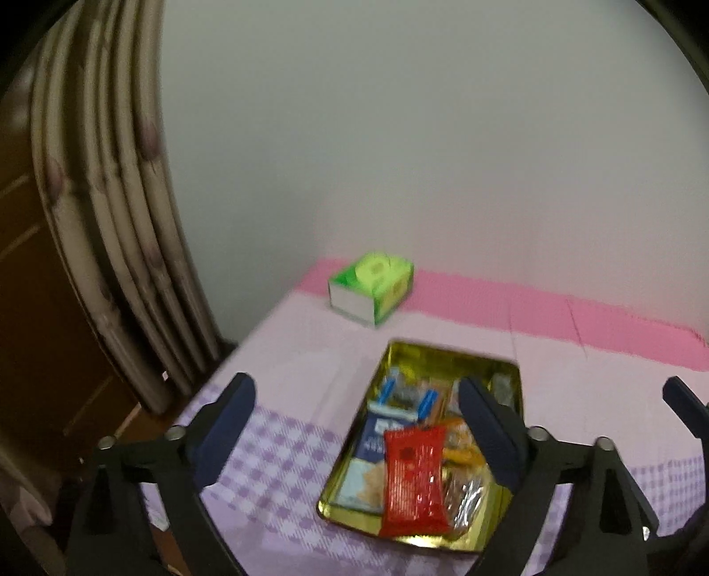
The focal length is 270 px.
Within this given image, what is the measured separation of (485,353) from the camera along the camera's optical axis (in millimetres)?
381

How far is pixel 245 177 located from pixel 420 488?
69.6 cm

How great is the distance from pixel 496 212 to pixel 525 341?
24.5 centimetres

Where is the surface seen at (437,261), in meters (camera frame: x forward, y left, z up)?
(0.554, -0.172, 0.082)

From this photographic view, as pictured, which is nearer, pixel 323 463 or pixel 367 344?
pixel 323 463

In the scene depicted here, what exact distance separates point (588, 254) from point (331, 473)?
60.0cm

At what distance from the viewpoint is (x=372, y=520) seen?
0.20 m

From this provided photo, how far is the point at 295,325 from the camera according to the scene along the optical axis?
0.45 meters

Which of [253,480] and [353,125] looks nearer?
[253,480]

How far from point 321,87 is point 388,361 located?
51.7cm

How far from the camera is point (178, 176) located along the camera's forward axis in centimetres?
64.9

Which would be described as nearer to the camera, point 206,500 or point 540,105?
point 206,500

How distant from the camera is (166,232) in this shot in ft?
2.31

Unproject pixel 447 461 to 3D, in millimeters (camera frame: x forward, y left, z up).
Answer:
(232, -93, -164)

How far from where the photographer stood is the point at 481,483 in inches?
8.07

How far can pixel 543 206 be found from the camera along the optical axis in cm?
40.9

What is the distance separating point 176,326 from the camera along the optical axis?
0.81 m

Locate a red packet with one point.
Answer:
[414,480]
